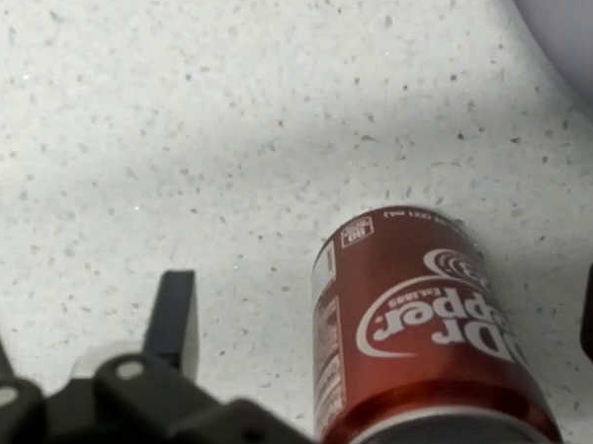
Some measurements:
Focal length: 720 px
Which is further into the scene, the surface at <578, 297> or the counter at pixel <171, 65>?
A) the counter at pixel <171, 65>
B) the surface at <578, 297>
B
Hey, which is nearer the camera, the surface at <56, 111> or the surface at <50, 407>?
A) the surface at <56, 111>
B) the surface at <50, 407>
B
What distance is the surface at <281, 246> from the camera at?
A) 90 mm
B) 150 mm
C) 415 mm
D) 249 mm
D
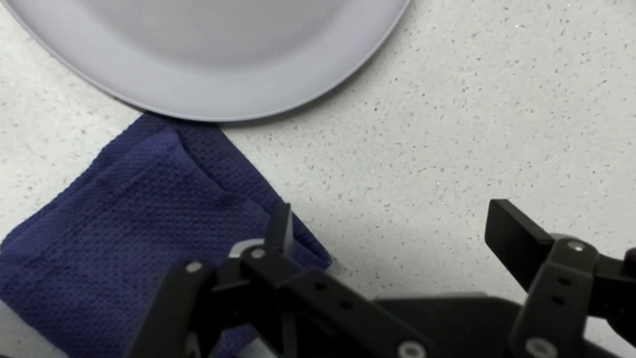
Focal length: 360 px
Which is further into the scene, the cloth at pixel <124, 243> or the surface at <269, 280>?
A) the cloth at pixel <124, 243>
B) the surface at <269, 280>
A
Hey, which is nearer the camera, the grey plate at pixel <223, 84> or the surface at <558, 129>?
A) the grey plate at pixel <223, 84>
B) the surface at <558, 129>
A
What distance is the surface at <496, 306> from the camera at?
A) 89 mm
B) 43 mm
A
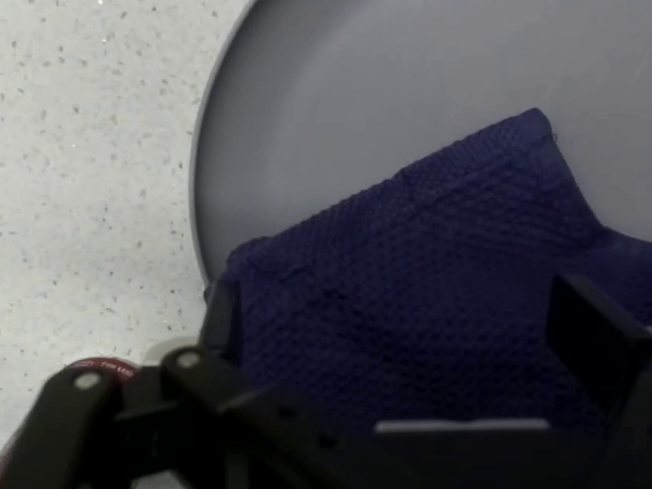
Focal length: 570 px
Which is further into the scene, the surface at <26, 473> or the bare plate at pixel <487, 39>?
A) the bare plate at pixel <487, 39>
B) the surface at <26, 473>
A
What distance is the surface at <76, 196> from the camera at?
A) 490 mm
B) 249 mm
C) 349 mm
B
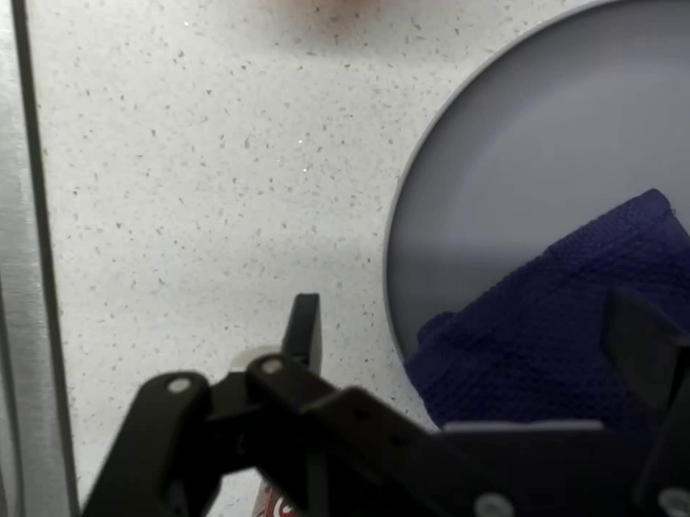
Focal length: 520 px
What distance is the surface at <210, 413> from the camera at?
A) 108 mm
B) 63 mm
A
